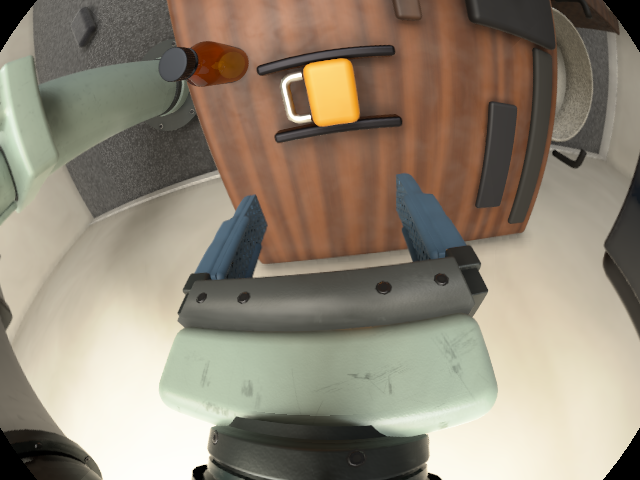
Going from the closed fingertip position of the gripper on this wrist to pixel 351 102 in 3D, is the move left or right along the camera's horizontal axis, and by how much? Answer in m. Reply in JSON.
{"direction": "right", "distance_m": 0.028}

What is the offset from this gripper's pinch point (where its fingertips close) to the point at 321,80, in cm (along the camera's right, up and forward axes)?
(-0.3, 13.2, 3.3)

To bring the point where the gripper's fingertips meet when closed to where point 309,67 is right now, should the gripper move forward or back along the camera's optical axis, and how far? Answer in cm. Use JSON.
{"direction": "forward", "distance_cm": 2.5}

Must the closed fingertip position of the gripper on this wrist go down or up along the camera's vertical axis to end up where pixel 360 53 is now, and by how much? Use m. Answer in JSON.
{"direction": "up", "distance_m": 0.176}

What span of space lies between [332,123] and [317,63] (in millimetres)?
69

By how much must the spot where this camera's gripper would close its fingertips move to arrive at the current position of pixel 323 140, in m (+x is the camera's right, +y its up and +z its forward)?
(0.000, 0.109, 0.135)

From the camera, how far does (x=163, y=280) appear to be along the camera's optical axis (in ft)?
1.587

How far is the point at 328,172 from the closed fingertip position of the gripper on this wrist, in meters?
0.181

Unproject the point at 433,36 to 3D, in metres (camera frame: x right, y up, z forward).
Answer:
(0.145, 0.259, 0.173)

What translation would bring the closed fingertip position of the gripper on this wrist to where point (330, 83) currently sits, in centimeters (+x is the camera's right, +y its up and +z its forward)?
(0.6, 13.0, 3.5)

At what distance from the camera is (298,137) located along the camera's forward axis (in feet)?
0.825

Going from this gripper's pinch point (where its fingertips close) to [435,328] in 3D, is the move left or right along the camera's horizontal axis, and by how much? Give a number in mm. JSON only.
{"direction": "right", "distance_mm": 24}

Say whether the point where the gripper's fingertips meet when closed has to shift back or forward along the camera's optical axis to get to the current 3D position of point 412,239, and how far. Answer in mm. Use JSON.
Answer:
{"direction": "back", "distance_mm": 36}

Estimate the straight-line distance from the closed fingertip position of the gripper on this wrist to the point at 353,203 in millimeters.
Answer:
207

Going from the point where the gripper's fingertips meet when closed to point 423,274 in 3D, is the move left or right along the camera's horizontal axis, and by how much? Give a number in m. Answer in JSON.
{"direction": "right", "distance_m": 0.026}

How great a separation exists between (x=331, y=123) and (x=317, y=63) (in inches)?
2.69

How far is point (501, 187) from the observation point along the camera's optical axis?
0.292 m

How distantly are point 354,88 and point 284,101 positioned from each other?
79mm

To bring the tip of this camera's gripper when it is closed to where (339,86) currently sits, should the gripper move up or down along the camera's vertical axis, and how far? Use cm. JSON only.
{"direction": "up", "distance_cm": 12.7}

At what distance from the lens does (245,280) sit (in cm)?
7.3
